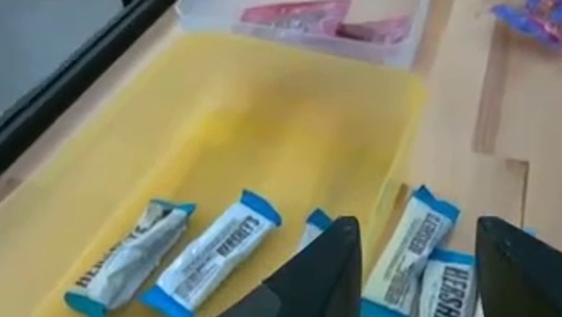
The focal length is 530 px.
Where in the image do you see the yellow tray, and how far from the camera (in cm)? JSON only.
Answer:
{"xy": [255, 125], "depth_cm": 41.2}

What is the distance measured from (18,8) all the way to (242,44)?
230.4 centimetres

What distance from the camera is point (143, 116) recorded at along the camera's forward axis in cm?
38.5

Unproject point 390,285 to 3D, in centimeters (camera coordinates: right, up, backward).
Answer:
(6.2, -7.1, -29.0)

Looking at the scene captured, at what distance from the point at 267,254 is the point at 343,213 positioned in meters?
0.06

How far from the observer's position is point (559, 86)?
40.0 cm

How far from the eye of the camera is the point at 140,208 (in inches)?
14.55

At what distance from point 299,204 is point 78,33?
6.749 ft

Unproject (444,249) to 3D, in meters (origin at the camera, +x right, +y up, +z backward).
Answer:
(0.100, -0.056, -0.311)

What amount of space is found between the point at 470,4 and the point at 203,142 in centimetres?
29.3

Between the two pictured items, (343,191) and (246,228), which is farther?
(343,191)

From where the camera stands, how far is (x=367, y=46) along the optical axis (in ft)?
1.20

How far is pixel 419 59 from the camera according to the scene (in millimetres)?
445

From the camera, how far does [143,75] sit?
37.6 cm

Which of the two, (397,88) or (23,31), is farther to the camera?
(23,31)

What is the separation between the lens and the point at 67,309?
32.5cm

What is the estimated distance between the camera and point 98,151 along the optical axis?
356mm

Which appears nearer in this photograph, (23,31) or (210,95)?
(210,95)
